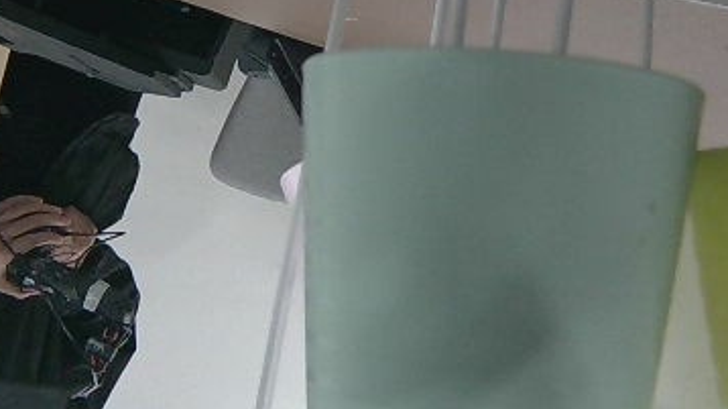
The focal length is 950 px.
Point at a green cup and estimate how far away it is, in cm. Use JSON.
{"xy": [499, 194], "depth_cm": 14.4}
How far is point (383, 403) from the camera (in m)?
0.150
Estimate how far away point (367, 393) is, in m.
0.152
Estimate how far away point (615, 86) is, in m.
0.146
